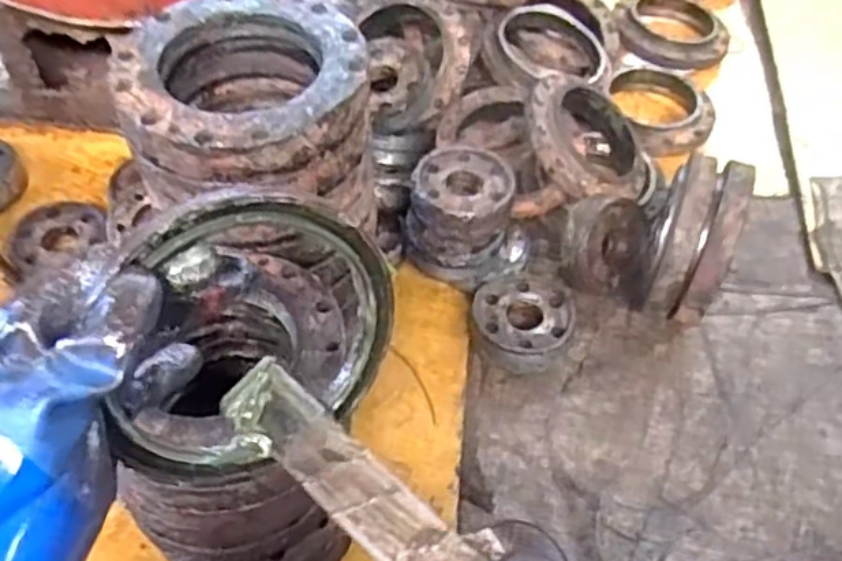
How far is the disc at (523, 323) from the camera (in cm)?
101.7
